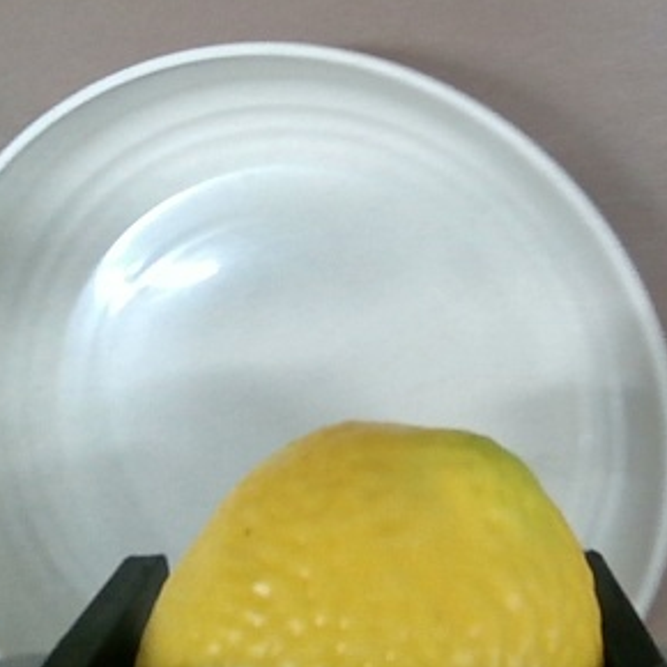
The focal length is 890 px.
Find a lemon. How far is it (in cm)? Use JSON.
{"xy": [376, 631], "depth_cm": 10.2}
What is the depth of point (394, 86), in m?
0.209
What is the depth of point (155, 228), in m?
0.232
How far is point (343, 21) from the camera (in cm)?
22.9
